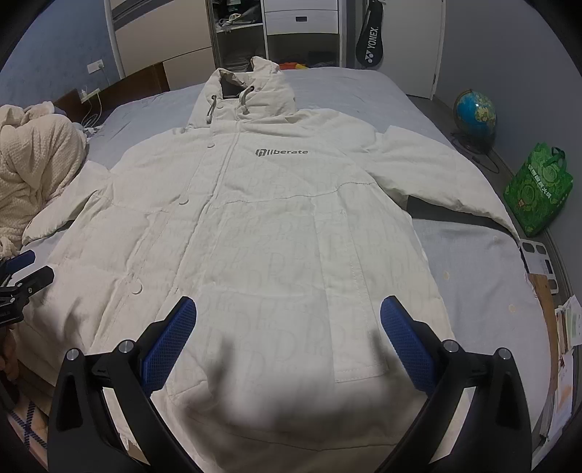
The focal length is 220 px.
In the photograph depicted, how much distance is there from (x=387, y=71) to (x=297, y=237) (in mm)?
2111

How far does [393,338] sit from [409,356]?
0.018 m

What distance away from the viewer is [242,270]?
0.187 meters

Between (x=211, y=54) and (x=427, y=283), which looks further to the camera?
(x=211, y=54)

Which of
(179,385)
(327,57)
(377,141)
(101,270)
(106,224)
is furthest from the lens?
(327,57)

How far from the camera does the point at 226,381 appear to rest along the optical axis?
117 millimetres

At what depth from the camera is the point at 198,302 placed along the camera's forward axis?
6.68 inches

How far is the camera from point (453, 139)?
111.2 cm

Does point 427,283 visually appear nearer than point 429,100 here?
Yes

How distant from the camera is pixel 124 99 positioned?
2.872ft

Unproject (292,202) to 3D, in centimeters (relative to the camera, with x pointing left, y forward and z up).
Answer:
(-0.2, 25.0, 3.9)

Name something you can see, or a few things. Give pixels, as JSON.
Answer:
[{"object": "black Yonex case", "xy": [370, 40]}, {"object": "globe", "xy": [474, 112]}, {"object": "green shopping bag", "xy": [538, 189]}]

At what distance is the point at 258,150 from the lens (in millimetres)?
333

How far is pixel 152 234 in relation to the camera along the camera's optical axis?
0.242 meters

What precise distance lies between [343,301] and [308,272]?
3.8 centimetres

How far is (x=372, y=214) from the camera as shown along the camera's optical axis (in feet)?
0.702

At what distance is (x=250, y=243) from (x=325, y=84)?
2.286 ft

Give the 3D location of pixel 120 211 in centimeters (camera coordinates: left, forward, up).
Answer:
(27.1, 27.8, 4.2)
